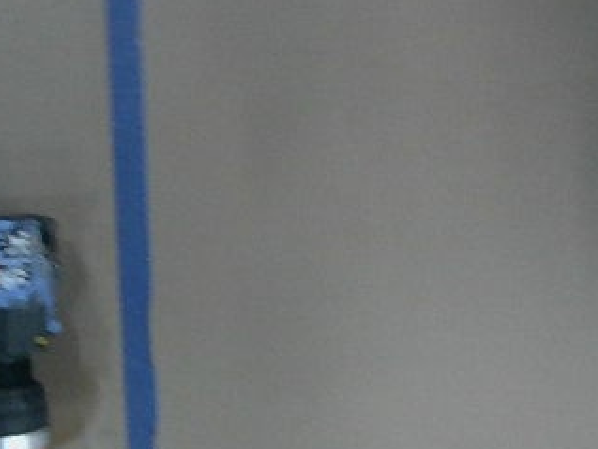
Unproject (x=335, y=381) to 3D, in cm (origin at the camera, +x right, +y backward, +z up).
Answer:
(1.1, -26.7, -4.8)

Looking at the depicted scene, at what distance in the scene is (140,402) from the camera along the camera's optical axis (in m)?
0.261

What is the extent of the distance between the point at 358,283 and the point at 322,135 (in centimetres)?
4.5

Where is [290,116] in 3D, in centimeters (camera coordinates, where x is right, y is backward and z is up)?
(-0.3, -26.3, 3.2)

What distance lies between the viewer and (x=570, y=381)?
275 mm

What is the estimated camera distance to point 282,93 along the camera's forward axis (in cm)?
26.2

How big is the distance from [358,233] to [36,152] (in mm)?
98

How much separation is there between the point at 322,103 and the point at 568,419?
0.404ft

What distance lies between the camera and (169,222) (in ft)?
0.853

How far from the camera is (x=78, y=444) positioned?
259 mm

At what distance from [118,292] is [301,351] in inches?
2.29

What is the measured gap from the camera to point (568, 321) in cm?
27.4

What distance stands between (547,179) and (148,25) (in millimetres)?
127

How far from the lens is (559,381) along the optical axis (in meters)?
0.275

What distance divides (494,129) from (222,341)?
103mm

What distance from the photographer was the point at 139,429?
0.855ft

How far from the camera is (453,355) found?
0.271 meters

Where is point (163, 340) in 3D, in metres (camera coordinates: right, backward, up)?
(-0.041, -0.261, -0.035)
